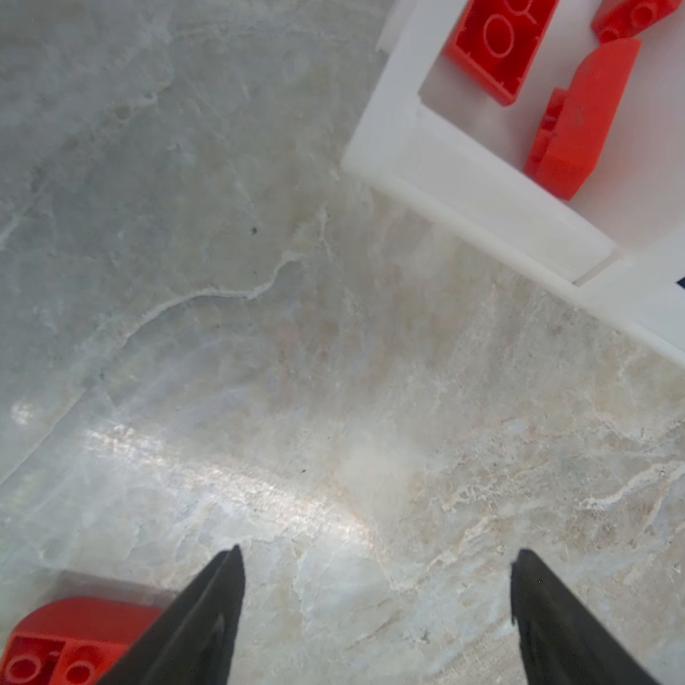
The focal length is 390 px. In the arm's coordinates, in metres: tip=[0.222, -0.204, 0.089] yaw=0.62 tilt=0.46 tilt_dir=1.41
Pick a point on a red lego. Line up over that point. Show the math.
Red lego: at (497, 36)
Going straight down, the gripper lands at: (313, 448)
Offset right in the picture ≈ 0.069 m
Offset up in the picture ≈ 0.151 m
Picture right, in the arm's axes = (cos(yaw), sin(yaw)) = (cos(0.62), sin(0.62)) = (0.814, 0.581)
Picture up, in the arm's axes = (-sin(yaw), cos(yaw)) = (-0.581, 0.814)
Move = offset right * picture right + offset up * picture up = 0.069 * (0.814, 0.581) + 0.151 * (-0.581, 0.814) = (-0.032, 0.163) m
Goal = tip + move = (0.222, -0.204) + (-0.032, 0.163) = (0.190, -0.041) m
Distance to move = sqrt((-0.032)^2 + 0.163^2) = 0.166 m
Lined up already (within 0.02 m)? 0.166 >= 0.02, so no
